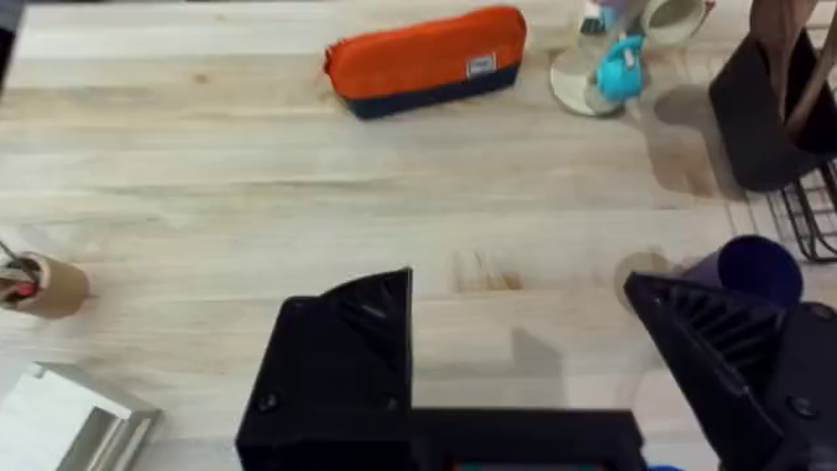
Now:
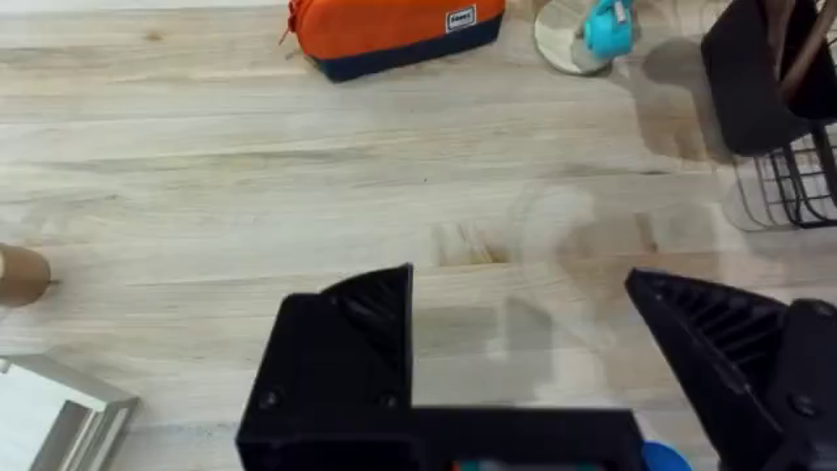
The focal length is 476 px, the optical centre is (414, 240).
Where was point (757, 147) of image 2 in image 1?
[767, 180]
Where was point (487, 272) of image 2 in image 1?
[502, 299]
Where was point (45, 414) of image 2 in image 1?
[72, 417]
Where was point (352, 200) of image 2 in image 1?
[374, 227]
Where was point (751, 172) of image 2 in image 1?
[764, 209]
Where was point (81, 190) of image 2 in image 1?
[125, 212]
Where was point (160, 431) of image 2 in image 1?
[180, 444]
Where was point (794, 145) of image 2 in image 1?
[805, 183]
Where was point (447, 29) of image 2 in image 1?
[468, 74]
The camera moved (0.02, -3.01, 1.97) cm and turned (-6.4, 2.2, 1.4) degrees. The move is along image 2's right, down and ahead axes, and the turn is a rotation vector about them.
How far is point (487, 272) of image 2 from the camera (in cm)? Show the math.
Same point in image 1: (502, 299)
Lens distortion: small
Without the rotation = (502, 299) rotated by (6.4, -2.2, -1.4) degrees = (483, 243)
Parallax in y = 243 - 272 = -29 px
Pixels from centre = 243 - 240 = 3 px
Depth = (focal length · move down - pixels from centre · move ahead) / parallax = (476 · (-3.01) - 3 · 1.97) / (-29) = (-1432.76 - 5.91) / (-29) = -1438.67 / (-29) = 49.6 cm
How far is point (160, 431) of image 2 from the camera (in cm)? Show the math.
Same point in image 1: (180, 444)
Lens distortion: small
Without the rotation = (180, 444) rotated by (6.4, -2.2, -1.4) degrees = (171, 393)
Parallax in y = 393 - 431 = -38 px
Pixels from centre = 393 - 240 = 153 px
Depth = (focal length · move down - pixels from centre · move ahead) / parallax = (476 · (-3.01) - 153 · 1.97) / (-38) = (-1432.76 - 301.41) / (-38) = -1734.17 / (-38) = 45.6 cm
